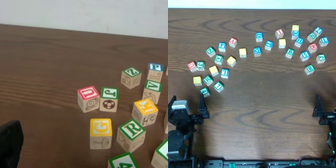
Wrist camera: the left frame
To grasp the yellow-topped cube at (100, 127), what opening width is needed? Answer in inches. 1.1 inches.
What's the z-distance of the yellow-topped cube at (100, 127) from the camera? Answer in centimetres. 25.8 centimetres.
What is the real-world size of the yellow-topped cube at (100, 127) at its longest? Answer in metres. 0.041 metres.
